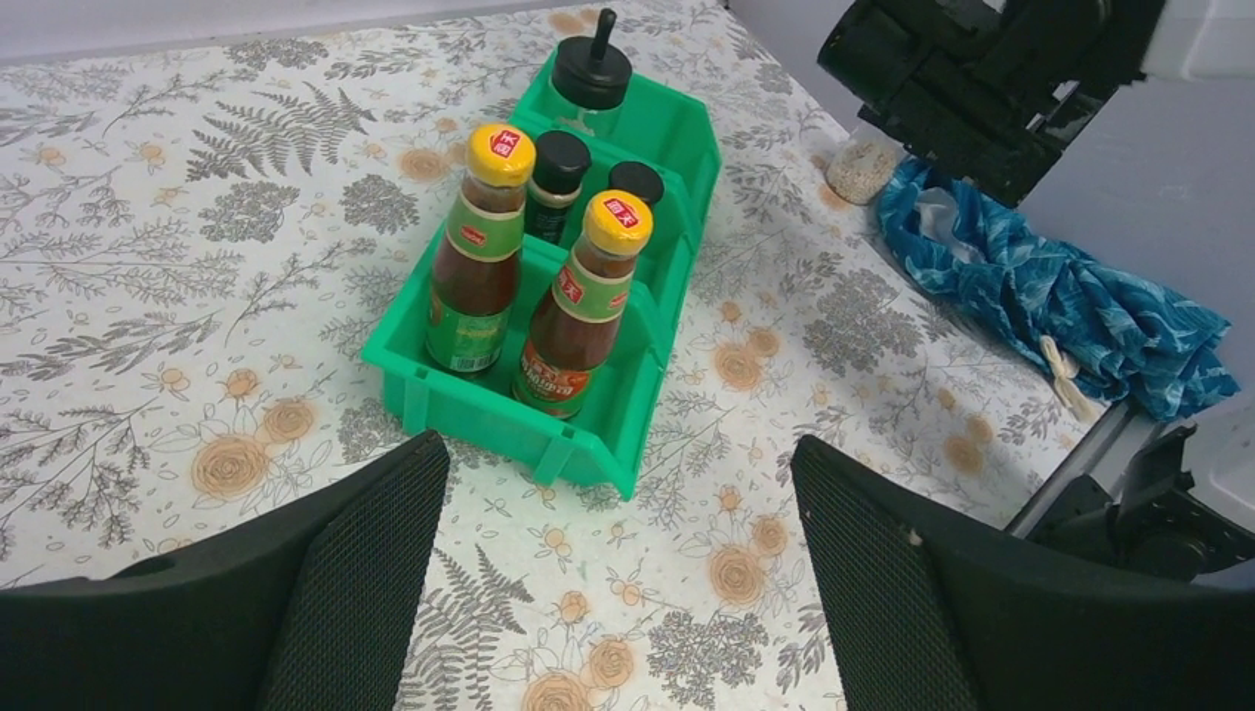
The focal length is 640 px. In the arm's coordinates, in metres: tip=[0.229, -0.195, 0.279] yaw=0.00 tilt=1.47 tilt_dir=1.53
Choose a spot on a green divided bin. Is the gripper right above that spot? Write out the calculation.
Green divided bin: at (586, 451)
Where the gripper would land: (486, 643)
Error right in the image ≈ 0.037 m
Error up in the image ≈ 0.094 m
Image right, in the arm's axes = (cos(yaw), sin(yaw)) = (cos(0.00), sin(0.00)) = (1.000, 0.000)
Image up, in the arm's axes = (-sin(yaw), cos(yaw)) = (0.000, 1.000)
Move = error right × image right + error up × image up = 0.037 × (1.000, 0.000) + 0.094 × (0.000, 1.000) = (0.037, 0.094) m
New position = tip + move = (0.229, -0.195) + (0.037, 0.094) = (0.266, -0.101) m
Length of the move = √(0.037² + 0.094²) = 0.101 m
Lined up (within 0.02 m)? 0.101 ≥ 0.02, so no
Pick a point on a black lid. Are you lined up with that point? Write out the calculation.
Black lid: at (589, 65)
Where the gripper would land: (486, 643)
Error right in the image ≈ 0.016 m
Error up in the image ≈ 0.395 m
Image right, in the arm's axes = (cos(yaw), sin(yaw)) = (cos(0.00), sin(0.00)) = (1.000, 0.000)
Image up, in the arm's axes = (-sin(yaw), cos(yaw)) = (0.000, 1.000)
Move = error right × image right + error up × image up = 0.016 × (1.000, 0.000) + 0.395 × (0.000, 1.000) = (0.016, 0.395) m
New position = tip + move = (0.229, -0.195) + (0.016, 0.395) = (0.245, 0.200) m
Length of the move = √(0.016² + 0.395²) = 0.395 m
Lined up (within 0.02 m)? 0.395 ≥ 0.02, so no
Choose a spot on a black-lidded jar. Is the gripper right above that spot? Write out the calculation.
Black-lidded jar: at (564, 159)
Where the gripper would land: (486, 643)
Error right in the image ≈ 0.005 m
Error up in the image ≈ 0.293 m
Image right, in the arm's axes = (cos(yaw), sin(yaw)) = (cos(0.00), sin(0.00)) = (1.000, 0.000)
Image up, in the arm's axes = (-sin(yaw), cos(yaw)) = (0.000, 1.000)
Move = error right × image right + error up × image up = 0.005 × (1.000, 0.000) + 0.293 × (0.000, 1.000) = (0.005, 0.293) m
New position = tip + move = (0.229, -0.195) + (0.005, 0.293) = (0.234, 0.098) m
Length of the move = √(0.005² + 0.293²) = 0.293 m
Lined up (within 0.02 m)? 0.293 ≥ 0.02, so no
